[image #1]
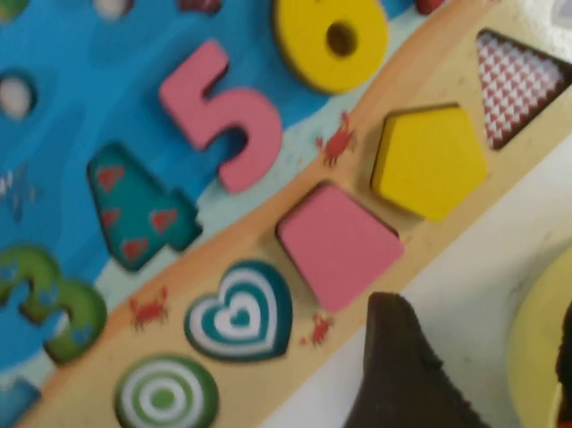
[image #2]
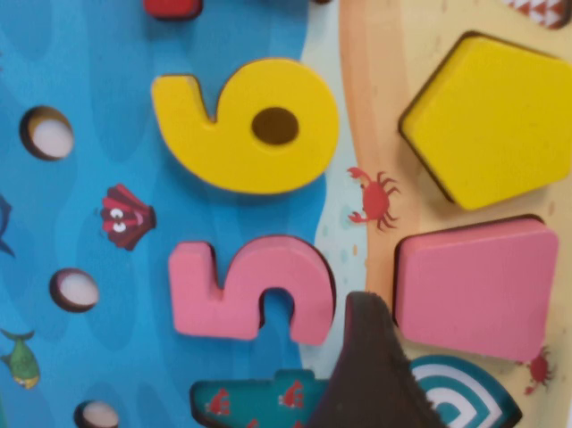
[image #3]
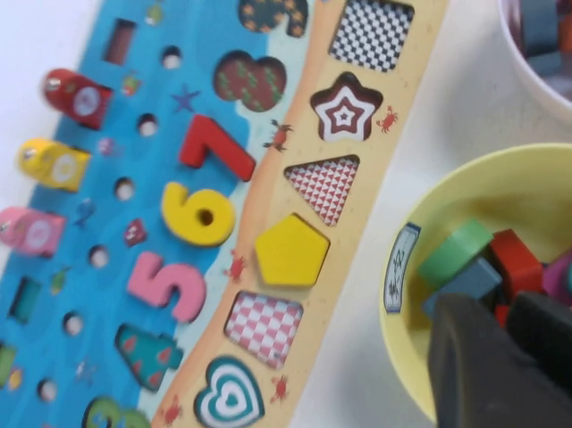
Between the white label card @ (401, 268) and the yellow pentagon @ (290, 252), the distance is 2.2 inches.
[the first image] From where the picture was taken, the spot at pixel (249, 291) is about 7.1 inches away.
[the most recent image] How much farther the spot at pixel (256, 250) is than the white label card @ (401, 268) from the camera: 1.4 inches.
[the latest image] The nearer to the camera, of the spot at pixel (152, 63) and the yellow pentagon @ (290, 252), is the yellow pentagon @ (290, 252).
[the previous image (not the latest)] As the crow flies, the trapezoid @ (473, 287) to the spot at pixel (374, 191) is 1.2 inches.
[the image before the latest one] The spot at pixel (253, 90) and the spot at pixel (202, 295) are 1.9 inches apart.
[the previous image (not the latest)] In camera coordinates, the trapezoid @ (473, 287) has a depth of 4.9 inches.
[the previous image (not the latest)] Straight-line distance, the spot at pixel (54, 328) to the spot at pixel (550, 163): 4.9 inches.
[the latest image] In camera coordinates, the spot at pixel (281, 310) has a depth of 10.3 inches.
